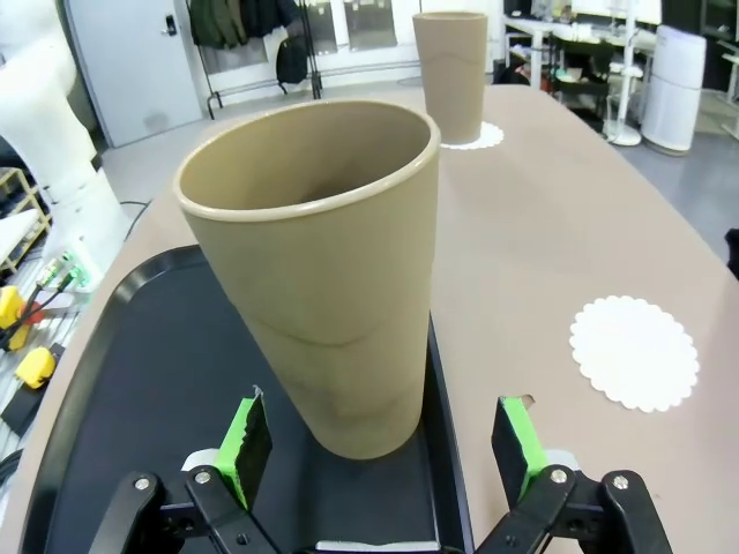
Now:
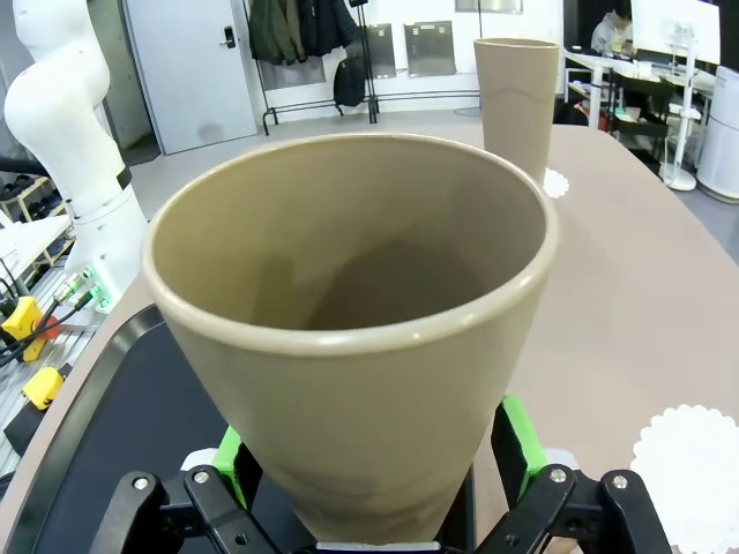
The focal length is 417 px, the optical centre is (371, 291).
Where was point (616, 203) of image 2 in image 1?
[546, 148]
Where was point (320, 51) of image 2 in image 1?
[261, 32]
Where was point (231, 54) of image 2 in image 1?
[173, 42]
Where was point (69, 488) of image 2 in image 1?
[91, 425]
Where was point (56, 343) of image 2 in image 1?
[40, 328]
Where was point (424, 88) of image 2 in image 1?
[365, 61]
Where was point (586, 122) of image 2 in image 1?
[527, 84]
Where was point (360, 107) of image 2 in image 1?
[303, 84]
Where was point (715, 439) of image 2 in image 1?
[643, 321]
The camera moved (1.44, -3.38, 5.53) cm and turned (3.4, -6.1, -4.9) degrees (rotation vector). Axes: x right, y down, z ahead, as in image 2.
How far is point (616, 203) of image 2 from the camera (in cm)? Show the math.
Match in image 1: (546, 148)
Lens distortion: too large to triangulate
Estimated depth ≈ 38.4 cm
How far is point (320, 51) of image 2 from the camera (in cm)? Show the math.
Match in image 1: (261, 32)
Lens distortion: too large to triangulate
Estimated depth ≈ 312.9 cm
